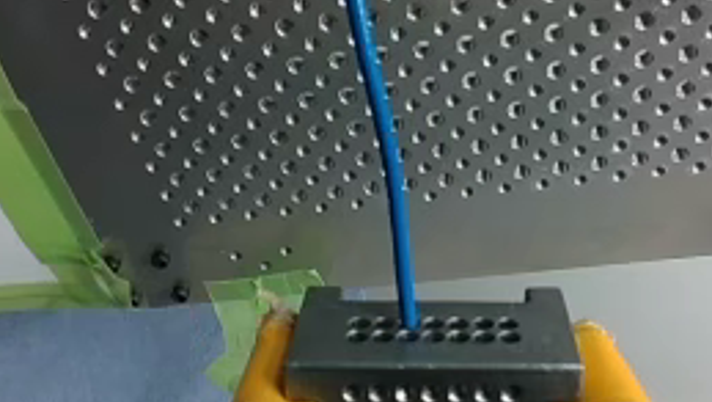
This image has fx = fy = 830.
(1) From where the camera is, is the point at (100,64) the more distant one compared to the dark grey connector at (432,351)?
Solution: yes
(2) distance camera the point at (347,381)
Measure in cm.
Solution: 12.4 cm
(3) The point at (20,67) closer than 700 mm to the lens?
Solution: yes
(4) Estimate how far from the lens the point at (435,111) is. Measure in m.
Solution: 0.407 m
